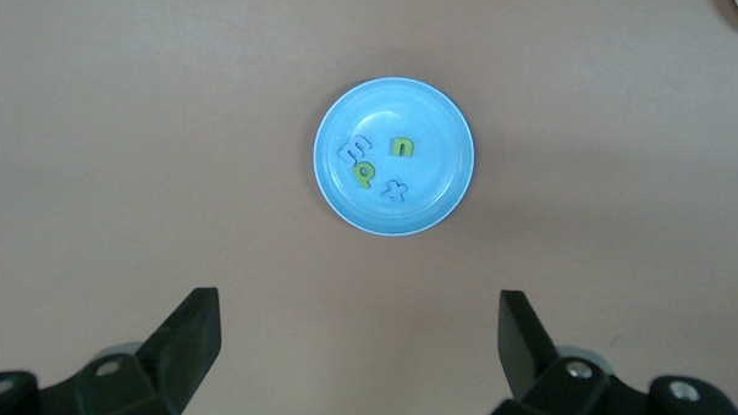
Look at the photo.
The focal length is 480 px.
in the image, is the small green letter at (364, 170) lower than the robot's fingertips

no

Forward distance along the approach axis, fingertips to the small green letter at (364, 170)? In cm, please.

44.3 centimeters

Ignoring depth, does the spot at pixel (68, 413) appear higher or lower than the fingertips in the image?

lower

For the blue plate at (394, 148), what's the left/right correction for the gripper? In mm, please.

right 16 millimeters

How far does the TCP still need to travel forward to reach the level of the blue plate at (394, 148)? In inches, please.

17.6 inches

